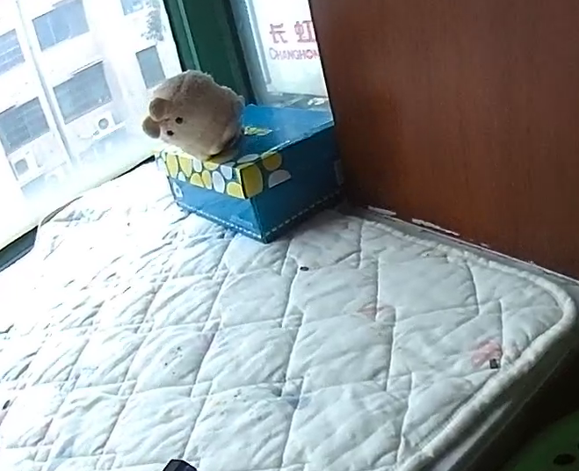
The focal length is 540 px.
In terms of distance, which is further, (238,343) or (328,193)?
(328,193)

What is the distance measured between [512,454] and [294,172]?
345 millimetres

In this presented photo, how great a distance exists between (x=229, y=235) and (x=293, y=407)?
0.29 metres

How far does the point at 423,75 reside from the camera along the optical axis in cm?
41.5

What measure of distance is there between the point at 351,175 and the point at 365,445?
323 mm

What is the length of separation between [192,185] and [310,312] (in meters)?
0.27

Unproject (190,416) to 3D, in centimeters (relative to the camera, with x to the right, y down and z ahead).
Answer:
(-7.8, 13.0, 38.4)

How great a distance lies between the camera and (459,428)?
0.30 m

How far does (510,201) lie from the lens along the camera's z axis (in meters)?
0.40

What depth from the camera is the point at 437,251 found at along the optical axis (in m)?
0.46

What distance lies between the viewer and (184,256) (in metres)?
0.60

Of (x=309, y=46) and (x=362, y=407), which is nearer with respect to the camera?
(x=362, y=407)

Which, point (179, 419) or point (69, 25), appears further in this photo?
point (69, 25)

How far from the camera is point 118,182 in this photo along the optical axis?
2.848 feet

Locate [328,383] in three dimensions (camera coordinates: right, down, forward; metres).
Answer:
(0.025, 0.102, 0.366)

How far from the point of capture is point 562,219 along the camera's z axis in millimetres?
362

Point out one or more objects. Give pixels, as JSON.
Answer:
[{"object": "quilted window seat", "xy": [274, 362]}]

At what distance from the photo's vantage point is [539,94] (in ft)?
1.09
